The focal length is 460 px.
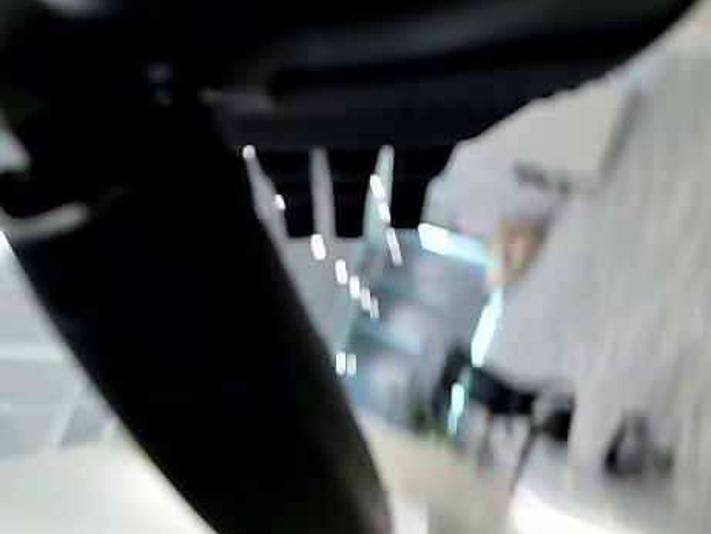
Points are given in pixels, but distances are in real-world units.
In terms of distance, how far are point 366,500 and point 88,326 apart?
0.178 feet

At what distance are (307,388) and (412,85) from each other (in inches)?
1.94

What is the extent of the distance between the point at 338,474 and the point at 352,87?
6.0 cm

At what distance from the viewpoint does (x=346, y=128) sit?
0.230 ft

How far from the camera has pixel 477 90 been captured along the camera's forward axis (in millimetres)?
64

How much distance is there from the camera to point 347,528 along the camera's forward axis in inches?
3.20

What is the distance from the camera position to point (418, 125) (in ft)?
0.239

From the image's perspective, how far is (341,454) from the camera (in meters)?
0.077

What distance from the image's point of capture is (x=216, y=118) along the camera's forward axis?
6.2 centimetres

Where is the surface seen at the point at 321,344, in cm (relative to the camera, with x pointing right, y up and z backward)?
(-0.6, -1.3, -8.0)

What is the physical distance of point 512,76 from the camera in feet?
0.198

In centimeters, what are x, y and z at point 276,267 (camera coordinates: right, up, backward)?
(-1.2, 0.0, -7.1)

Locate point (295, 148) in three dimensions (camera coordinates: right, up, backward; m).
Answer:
(-0.010, 0.021, -0.080)

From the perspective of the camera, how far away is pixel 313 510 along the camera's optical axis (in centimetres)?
7.6

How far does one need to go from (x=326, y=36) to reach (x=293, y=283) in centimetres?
3.7

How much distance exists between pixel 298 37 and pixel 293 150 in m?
0.026

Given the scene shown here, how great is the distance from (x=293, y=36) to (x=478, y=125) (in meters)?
0.036

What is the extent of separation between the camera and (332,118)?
0.219 feet
